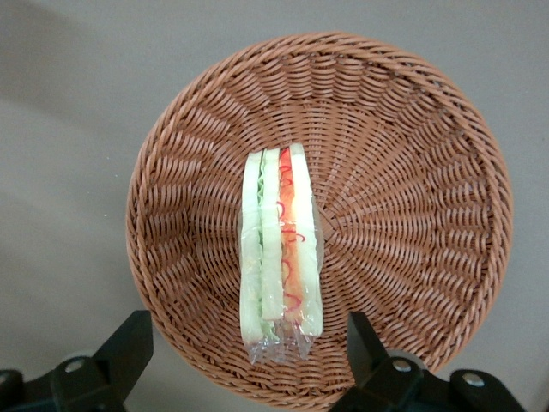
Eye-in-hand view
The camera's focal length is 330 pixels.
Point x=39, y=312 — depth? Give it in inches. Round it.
The camera is 13 inches from point x=39, y=312.
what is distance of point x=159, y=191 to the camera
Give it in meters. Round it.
The camera is 0.26 meters from point x=159, y=191.
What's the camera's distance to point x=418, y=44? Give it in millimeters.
Close to 287 millimeters.
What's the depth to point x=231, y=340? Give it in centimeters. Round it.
Approximately 29 centimeters.
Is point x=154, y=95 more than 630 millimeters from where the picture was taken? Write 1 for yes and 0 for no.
0
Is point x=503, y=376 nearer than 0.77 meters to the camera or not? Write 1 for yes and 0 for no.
1
